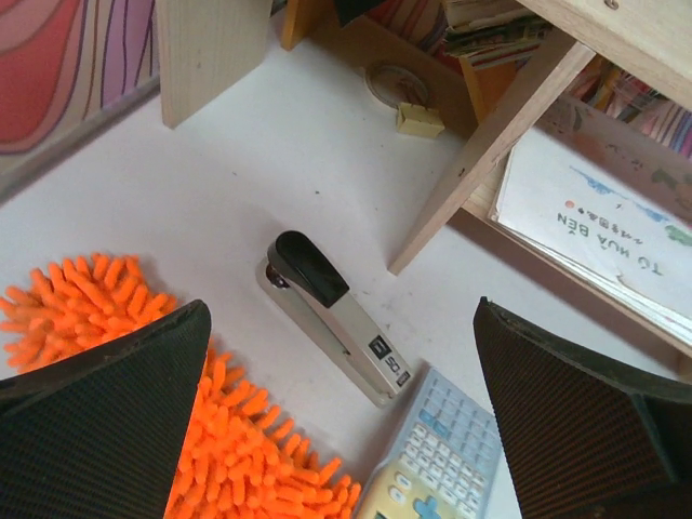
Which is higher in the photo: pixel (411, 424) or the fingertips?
the fingertips

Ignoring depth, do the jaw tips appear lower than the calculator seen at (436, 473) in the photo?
no

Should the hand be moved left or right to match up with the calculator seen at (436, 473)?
right

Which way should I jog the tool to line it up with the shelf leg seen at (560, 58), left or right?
right

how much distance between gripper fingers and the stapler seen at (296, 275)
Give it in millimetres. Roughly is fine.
157mm

